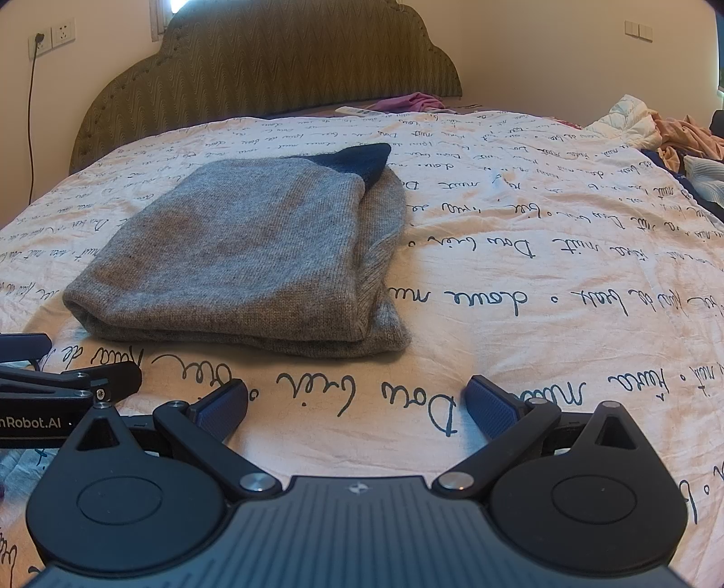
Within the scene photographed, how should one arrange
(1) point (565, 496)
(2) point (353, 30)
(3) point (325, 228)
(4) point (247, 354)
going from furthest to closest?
(2) point (353, 30)
(3) point (325, 228)
(4) point (247, 354)
(1) point (565, 496)

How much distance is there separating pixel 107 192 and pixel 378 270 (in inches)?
19.16

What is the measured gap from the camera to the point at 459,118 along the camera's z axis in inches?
27.10

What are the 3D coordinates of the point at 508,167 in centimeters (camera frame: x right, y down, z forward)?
(19.5, -17.5, 38.1)

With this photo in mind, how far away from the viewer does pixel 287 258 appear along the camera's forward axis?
0.566 ft

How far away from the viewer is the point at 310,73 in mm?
1128

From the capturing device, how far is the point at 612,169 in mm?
399

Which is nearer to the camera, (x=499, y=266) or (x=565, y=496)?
(x=565, y=496)

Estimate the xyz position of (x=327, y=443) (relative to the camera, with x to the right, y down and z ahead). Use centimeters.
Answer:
(-1.2, 5.4, 12.2)

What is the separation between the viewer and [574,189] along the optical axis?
328mm

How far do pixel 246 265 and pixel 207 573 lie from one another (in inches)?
6.12

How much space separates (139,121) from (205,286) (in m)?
1.05

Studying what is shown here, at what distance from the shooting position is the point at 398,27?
1.27 meters

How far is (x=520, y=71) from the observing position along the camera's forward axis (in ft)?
4.84

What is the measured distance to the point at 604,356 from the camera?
140 mm

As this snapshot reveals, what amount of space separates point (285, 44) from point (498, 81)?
135.5 cm

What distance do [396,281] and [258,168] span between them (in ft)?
0.52

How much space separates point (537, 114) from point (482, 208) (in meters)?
1.87

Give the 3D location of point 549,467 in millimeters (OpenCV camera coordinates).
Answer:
(39, 33, 55)

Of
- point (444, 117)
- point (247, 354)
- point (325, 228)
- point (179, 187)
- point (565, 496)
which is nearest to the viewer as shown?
point (565, 496)

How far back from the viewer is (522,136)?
0.51 meters

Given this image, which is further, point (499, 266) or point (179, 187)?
point (179, 187)

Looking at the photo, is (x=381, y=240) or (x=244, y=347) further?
(x=381, y=240)
